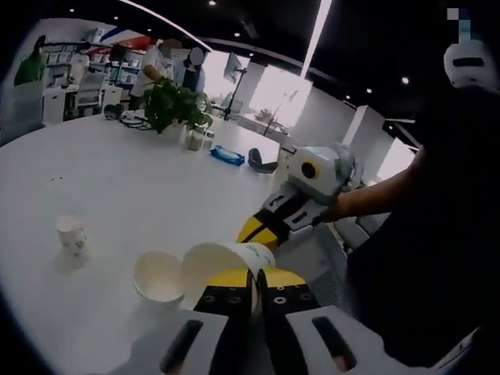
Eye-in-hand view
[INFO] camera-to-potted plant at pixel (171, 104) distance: 0.63 metres.
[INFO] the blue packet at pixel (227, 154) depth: 0.86 metres.
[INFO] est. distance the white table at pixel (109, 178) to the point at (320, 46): 4.39 metres.
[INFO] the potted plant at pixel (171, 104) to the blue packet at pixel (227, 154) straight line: 0.37 metres.
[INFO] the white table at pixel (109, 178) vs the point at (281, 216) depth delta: 0.16 metres.
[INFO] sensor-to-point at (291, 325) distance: 0.05 metres.
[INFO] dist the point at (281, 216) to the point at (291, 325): 0.19 metres.
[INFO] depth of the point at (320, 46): 2.73 metres.
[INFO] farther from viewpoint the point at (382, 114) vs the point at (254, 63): The point at (254, 63).
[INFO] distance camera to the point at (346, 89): 3.85 metres.
